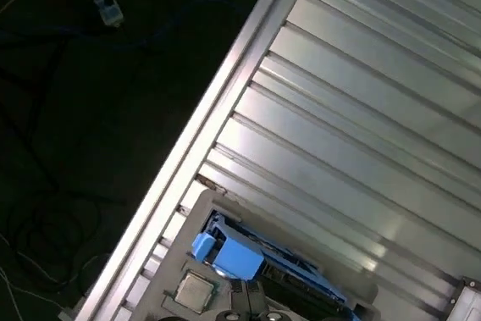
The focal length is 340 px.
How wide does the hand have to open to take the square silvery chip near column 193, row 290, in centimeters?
Around 3.3 centimeters
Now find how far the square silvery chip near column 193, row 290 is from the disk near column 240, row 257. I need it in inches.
Around 6.3 inches
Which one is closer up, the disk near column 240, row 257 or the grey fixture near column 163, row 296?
The disk
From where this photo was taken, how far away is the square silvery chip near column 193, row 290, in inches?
Around 13.5 inches
